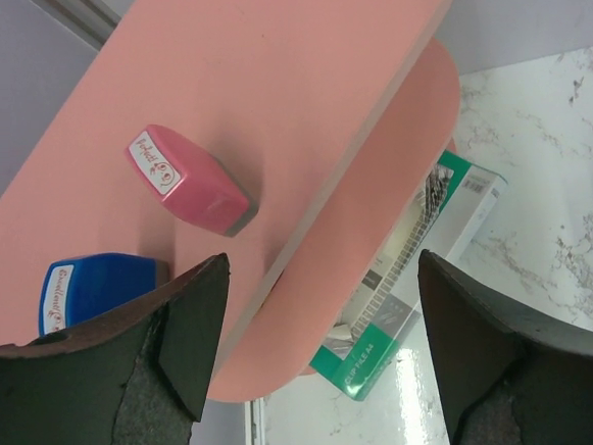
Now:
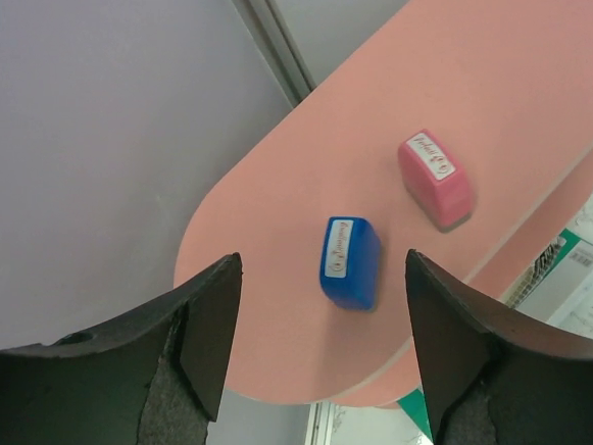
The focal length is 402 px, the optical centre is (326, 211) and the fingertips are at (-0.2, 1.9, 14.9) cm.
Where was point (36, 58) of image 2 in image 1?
out of view
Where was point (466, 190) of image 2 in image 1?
[222, 189]
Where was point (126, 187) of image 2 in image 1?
out of view
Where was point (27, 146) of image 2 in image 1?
out of view
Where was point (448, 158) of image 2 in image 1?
[171, 163]
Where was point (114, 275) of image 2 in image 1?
out of view
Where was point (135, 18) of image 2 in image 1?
out of view
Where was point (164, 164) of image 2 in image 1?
out of view
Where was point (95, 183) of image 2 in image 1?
out of view
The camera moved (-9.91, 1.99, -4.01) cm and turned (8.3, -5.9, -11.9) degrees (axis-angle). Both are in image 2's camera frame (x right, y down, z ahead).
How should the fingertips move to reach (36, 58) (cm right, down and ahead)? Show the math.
Match in image 1: out of view, so can't triangulate
Estimated depth ≈ 21.8 cm
Right of the camera ≈ -16.0 cm
Down from the camera ≈ -8.4 cm
From the fingertips = (right, down, depth) − fingertips = (-16.0, -8.4, 21.8) − (-0.2, 1.9, 14.9) = (-15.8, -10.3, 6.9) cm
Between the fingers? no
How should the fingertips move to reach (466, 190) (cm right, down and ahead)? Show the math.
Match in image 1: (222, 189)
Lens distortion: small
With the camera's turn undone = (222, 189) rotated by (-8.3, 5.9, 11.9) degrees = (266, 231)
Shift in x = 266 − 466 = -200 px
Pixels from centre = 266 − 326 = -60 px
Depth = (focal length × move right − pixels from centre × move ahead) ÷ shift = (402 × (-9.91) − (-60) × (-4.01)) ÷ (-200) = (-3983.82 − 240.6) ÷ (-200) = -4224.42 ÷ (-200) = 21.1 cm
Right of the camera = (x − centre x) × depth ÷ focal length = (466 − 326) × 21.1 ÷ 402 = 7.3 cm
Down from the camera = (y − centre y) × depth ÷ focal length = (190 − 211) × 21.1 ÷ 402 = -1.1 cm
From the fingertips = (right, down, depth) − fingertips = (7.3, -1.1, 21.1) − (-0.2, 1.9, 14.9) = (7.5, -3.0, 6.2) cm
Between the fingers? no
